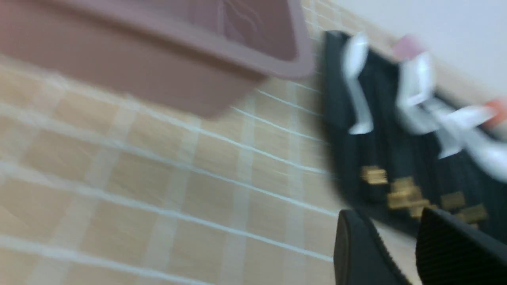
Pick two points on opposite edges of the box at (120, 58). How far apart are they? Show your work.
Physical size ≈ 20.1 cm
Opposite edges: (16, 58), (314, 58)
Size in the image = 314 - 16 = 298 px
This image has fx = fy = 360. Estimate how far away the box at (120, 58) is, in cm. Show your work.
Distance from the camera = focal length * physical size / size in the image = 360 * 20.1 / 298 = 24.3 cm
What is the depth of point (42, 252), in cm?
18.3
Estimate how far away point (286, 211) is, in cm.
29.2
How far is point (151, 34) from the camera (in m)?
0.206
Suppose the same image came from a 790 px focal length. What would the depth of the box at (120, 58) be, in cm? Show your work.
Distance from the camera = focal length * physical size / size in the image = 790 * 20.1 / 298 = 53.3 cm
